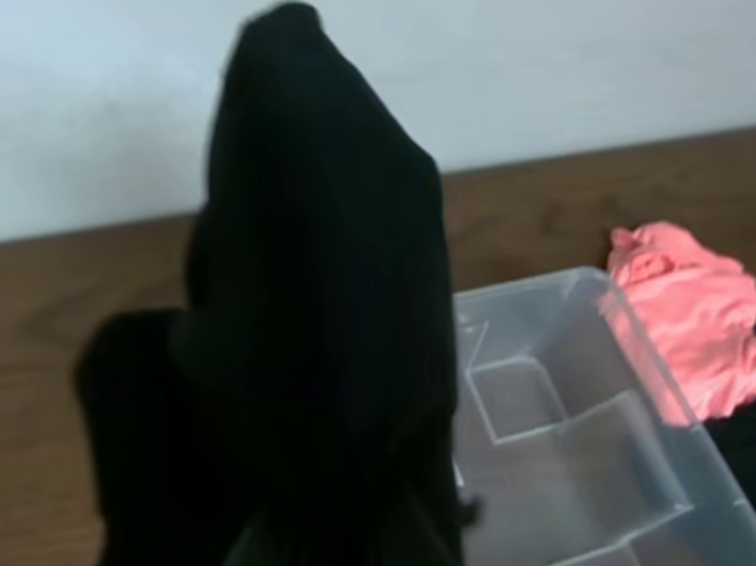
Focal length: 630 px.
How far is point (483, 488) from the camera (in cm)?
51.7
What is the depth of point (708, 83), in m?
0.733
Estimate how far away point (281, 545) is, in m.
0.065
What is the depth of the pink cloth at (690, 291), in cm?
61.4
